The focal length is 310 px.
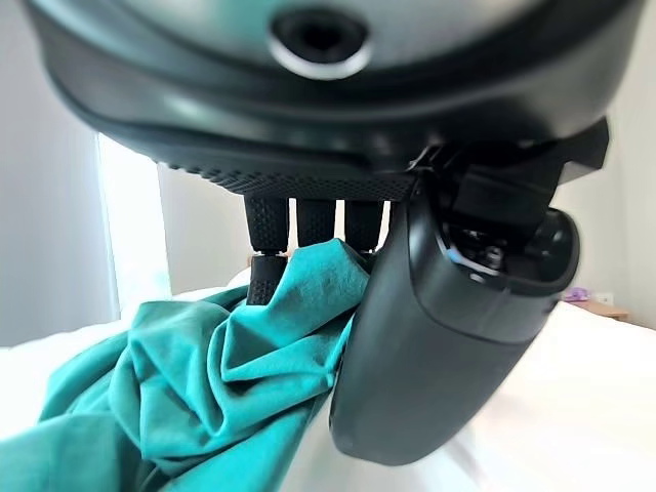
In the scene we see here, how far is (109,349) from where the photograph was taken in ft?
0.371

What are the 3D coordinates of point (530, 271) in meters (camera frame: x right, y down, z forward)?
(0.031, 0.002, 0.051)

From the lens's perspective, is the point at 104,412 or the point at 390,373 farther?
the point at 104,412

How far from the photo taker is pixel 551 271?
0.051 m

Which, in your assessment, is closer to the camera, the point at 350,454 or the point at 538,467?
the point at 350,454

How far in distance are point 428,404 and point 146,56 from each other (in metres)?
0.078

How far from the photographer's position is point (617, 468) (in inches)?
5.02

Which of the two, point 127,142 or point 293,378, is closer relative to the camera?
point 127,142

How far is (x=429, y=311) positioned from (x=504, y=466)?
128 mm

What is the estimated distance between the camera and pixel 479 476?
13.2cm

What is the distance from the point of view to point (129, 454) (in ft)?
0.293

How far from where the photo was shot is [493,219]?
0.057 meters

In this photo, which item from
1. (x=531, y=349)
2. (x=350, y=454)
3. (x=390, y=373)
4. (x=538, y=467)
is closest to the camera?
(x=390, y=373)

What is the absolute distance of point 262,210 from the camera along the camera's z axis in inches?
4.33

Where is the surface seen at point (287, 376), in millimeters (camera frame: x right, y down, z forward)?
(-16, 34, 88)

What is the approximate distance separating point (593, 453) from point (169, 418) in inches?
6.88

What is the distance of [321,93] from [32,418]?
33.5cm

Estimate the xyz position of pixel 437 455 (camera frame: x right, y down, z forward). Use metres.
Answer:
(0.044, 0.093, 0.146)

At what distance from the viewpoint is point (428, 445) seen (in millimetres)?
79

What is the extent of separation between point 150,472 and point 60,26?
10.4 centimetres

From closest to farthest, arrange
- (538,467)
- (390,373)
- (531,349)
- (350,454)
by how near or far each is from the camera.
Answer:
(390,373)
(350,454)
(538,467)
(531,349)

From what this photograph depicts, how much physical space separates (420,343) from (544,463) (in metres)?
0.130

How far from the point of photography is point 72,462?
3.31 inches
